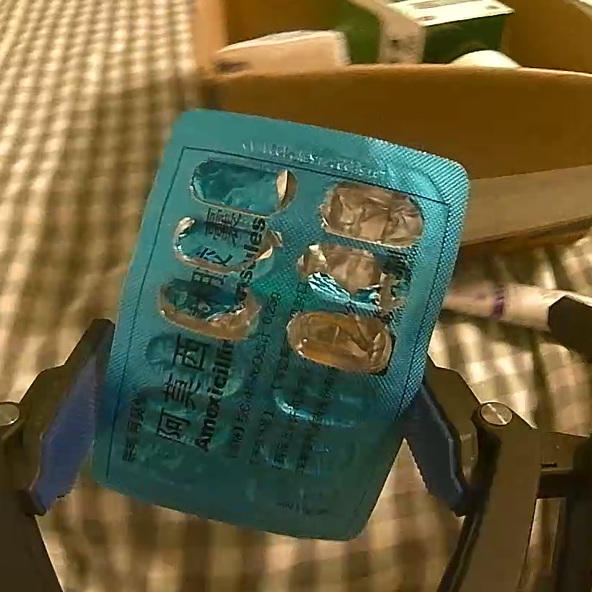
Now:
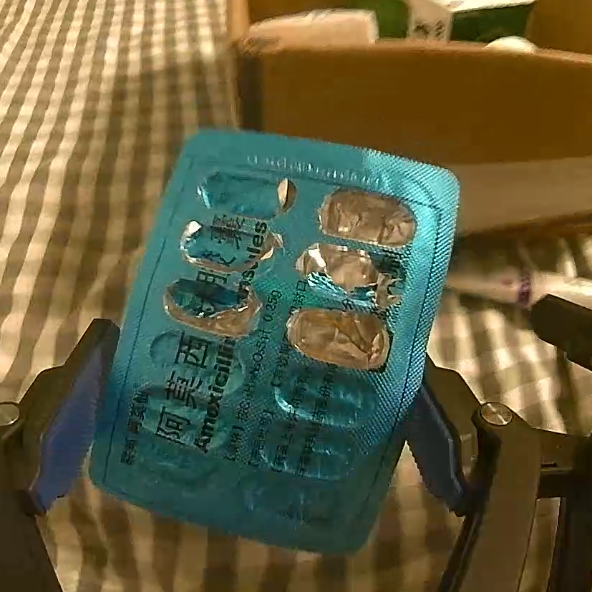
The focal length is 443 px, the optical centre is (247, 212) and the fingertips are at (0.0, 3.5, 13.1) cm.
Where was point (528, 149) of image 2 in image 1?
[499, 164]
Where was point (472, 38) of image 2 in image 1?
[445, 52]
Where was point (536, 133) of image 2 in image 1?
[506, 148]
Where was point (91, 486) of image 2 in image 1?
[82, 492]
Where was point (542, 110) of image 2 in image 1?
[511, 125]
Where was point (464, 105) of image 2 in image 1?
[430, 124]
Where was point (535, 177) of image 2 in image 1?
[508, 191]
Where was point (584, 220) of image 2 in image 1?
[563, 230]
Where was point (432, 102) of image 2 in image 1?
[395, 122]
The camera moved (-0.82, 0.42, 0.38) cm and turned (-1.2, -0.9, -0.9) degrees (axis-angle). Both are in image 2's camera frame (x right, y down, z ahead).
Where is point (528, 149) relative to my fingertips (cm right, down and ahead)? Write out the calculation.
In image 1: (499, 164)
Lens distortion: too large to triangulate
Depth ~ 14.2 cm
Right of the camera ~ 10.7 cm
Down from the camera ~ -2.4 cm
From the fingertips = (right, down, depth) - fingertips = (10.7, -2.4, 14.2) - (0.0, 3.5, 13.1) = (10.7, -5.9, 1.1) cm
Between the fingers? no
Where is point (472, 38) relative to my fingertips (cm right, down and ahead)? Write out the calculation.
In image 1: (445, 52)
Lens distortion: too large to triangulate
Depth ~ 18.7 cm
Right of the camera ~ 11.2 cm
Down from the camera ~ -8.7 cm
From the fingertips = (right, down, depth) - fingertips = (11.2, -8.7, 18.7) - (0.0, 3.5, 13.1) = (11.2, -12.2, 5.6) cm
Between the fingers? no
